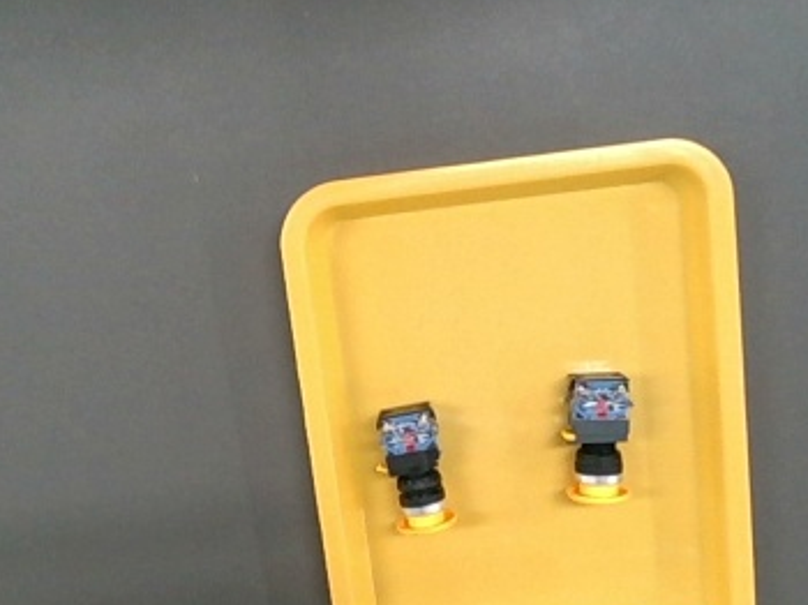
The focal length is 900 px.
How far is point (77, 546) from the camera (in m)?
0.608
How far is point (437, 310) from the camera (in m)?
0.558
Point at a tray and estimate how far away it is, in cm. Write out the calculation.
Pixel: (460, 287)
Edge pixels: (309, 452), (744, 398)
Size in the image = √((744 − 309)² + (452 − 398)²) = 438 px
Physical size ≈ 26.6 cm
Depth = focal length × physical size / size in the image = 900 × 26.6 / 438 = 54.7 cm
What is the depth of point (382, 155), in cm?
54.6
